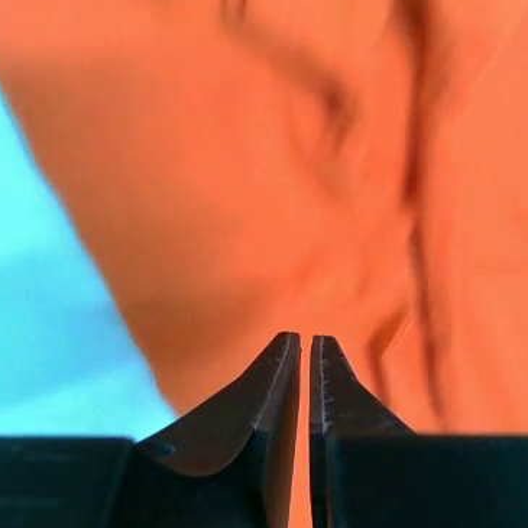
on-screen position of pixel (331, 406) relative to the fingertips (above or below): below
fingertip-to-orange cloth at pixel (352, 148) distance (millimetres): 98
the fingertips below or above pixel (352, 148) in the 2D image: below
